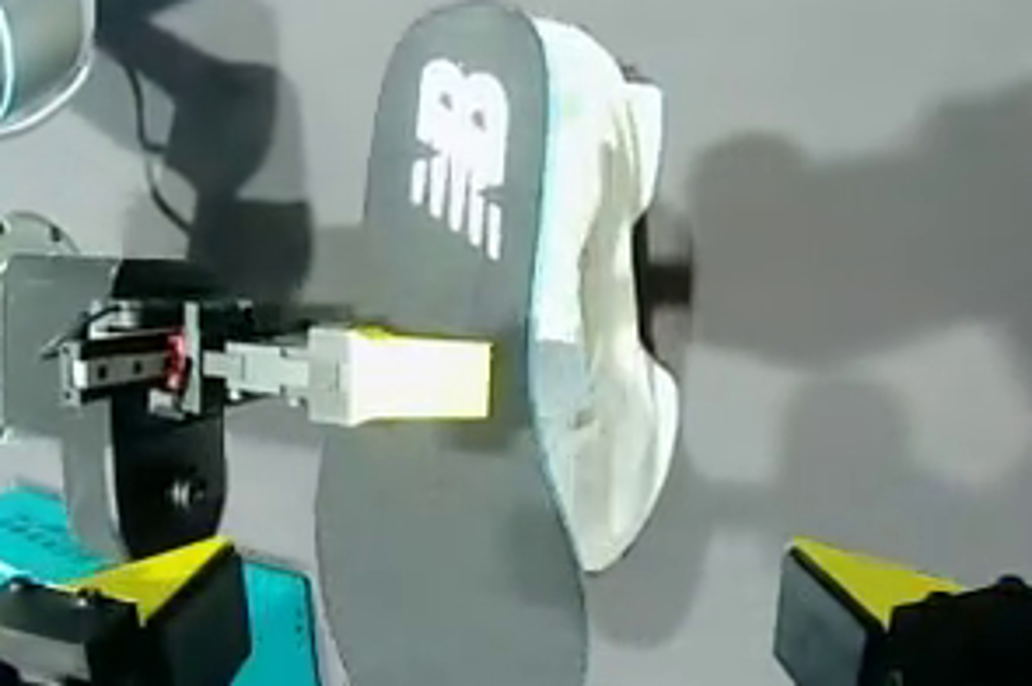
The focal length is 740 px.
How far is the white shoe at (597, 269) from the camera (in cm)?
38.2
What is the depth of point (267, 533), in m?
0.50
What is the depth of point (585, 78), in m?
0.33
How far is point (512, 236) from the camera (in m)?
0.21
